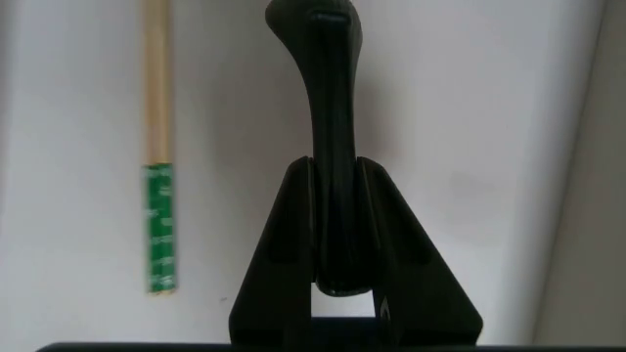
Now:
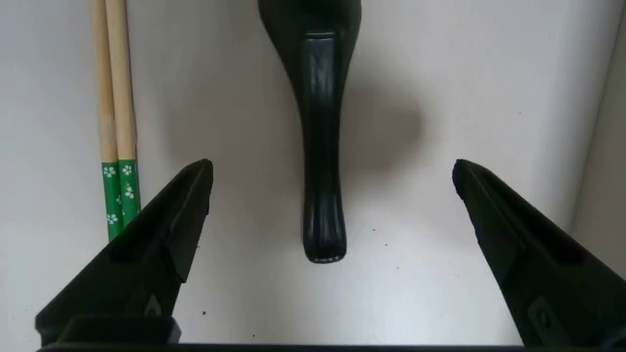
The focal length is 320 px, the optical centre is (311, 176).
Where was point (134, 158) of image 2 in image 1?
[169, 162]
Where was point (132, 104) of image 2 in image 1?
[169, 115]
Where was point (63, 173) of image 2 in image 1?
[108, 174]
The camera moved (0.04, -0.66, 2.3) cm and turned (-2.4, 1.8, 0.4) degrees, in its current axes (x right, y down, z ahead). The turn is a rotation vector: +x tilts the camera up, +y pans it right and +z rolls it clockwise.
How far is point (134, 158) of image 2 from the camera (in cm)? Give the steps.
Match in image 1: (169, 162)
Lens distortion: small
Without the rotation = (169, 162) rotated by (2.4, -1.8, -0.4) degrees = (156, 149)
Shift in x = 156 - 134 = 22 px
Pixels from centre = 156 - 311 = -155 px
Depth = (focal length × move right - pixels from centre × move ahead) / shift = (320 × 0.04 - (-155) × 2.3) / 22 = (12.8 - (-356.5)) / 22 = 369.3 / 22 = 16.8 cm
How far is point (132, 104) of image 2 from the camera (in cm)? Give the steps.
Match in image 1: (169, 115)
Lens distortion: small
Without the rotation = (169, 115) rotated by (2.4, -1.8, -0.4) degrees = (155, 101)
Shift in x = 155 - 132 = 23 px
Pixels from centre = 155 - 311 = -156 px
Depth = (focal length × move right - pixels from centre × move ahead) / shift = (320 × 0.04 - (-156) × 2.3) / 23 = (12.8 - (-358.8)) / 23 = 371.6 / 23 = 16.2 cm
